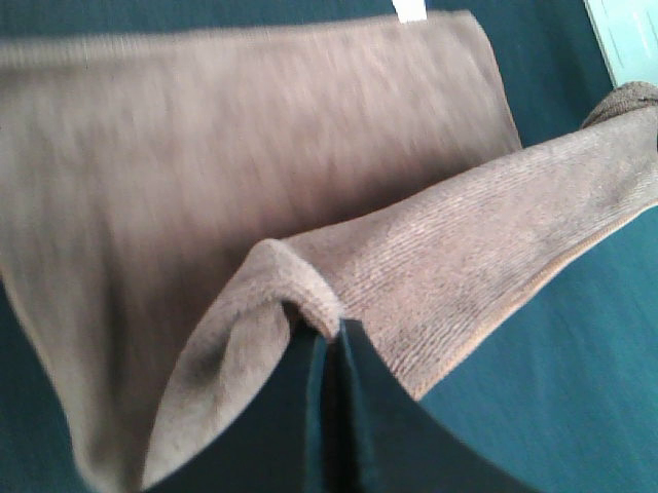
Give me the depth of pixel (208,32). Pixel (208,32) sits about 24.4 cm away.
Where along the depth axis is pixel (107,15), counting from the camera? About 22.0 cm.
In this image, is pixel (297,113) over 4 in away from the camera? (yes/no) Yes
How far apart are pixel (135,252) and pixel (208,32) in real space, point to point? Looks like 11.2 cm.
